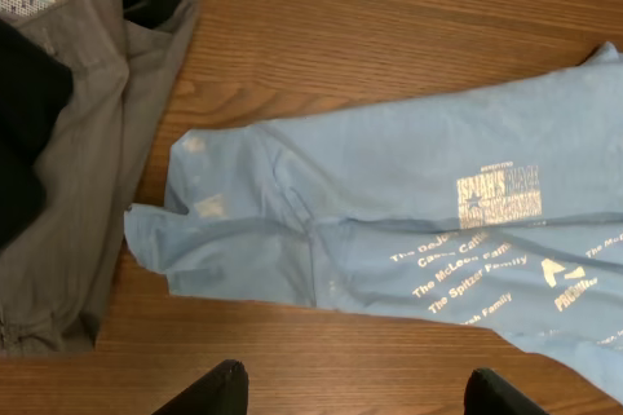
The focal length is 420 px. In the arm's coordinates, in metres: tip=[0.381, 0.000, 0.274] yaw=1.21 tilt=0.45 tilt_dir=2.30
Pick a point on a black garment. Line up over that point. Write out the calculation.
Black garment: pixel (9, 85)
Where the gripper would land: (288, 254)
Error right in the picture ≈ -0.159 m
Error up in the picture ≈ 0.107 m
Picture right, in the arm's axes = (cos(yaw), sin(yaw)) = (cos(1.21), sin(1.21)) = (0.353, 0.936)
Picture up, in the arm's axes = (-sin(yaw), cos(yaw)) = (-0.936, 0.353)
Move = error right × picture right + error up × picture up = -0.159 × (0.353, 0.936) + 0.107 × (-0.936, 0.353) = (-0.156, -0.111) m
Goal = tip + move = (0.381, 0.000) + (-0.156, -0.111) = (0.225, -0.111) m
Distance to move = √((-0.156)² + (-0.111)²) = 0.191 m
Lined up before moving (within 0.02 m)? 0.191 ≥ 0.02, so no
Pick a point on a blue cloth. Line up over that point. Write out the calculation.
Blue cloth: pixel (537, 208)
Where the gripper would land: (288, 254)
Error right in the picture ≈ 0.246 m
Error up in the picture ≈ 0.043 m
Picture right, in the arm's axes = (cos(yaw), sin(yaw)) = (cos(1.21), sin(1.21)) = (0.353, 0.936)
Picture up, in the arm's axes = (-sin(yaw), cos(yaw)) = (-0.936, 0.353)
Move = error right × picture right + error up × picture up = 0.246 × (0.353, 0.936) + 0.043 × (-0.936, 0.353) = (0.047, 0.245) m
Goal = tip + move = (0.381, 0.000) + (0.047, 0.245) = (0.428, 0.245) m
Distance to move = √(0.047² + 0.245²) = 0.249 m
Lined up before moving (within 0.02 m)? 0.249 ≥ 0.02, so no
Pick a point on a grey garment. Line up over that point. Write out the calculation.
Grey garment: pixel (29, 310)
Where the gripper would land: (288, 254)
Error right in the picture ≈ -0.165 m
Error up in the picture ≈ -0.026 m
Picture right, in the arm's axes = (cos(yaw), sin(yaw)) = (cos(1.21), sin(1.21)) = (0.353, 0.936)
Picture up, in the arm's axes = (-sin(yaw), cos(yaw)) = (-0.936, 0.353)
Move = error right × picture right + error up × picture up = -0.165 × (0.353, 0.936) + (-0.026) × (-0.936, 0.353) = (-0.034, -0.164) m
Goal = tip + move = (0.381, 0.000) + (-0.034, -0.164) = (0.347, -0.164) m
Distance to move = √((-0.034)² + (-0.164)²) = 0.167 m
Lined up before moving (within 0.02 m)? 0.167 ≥ 0.02, so no
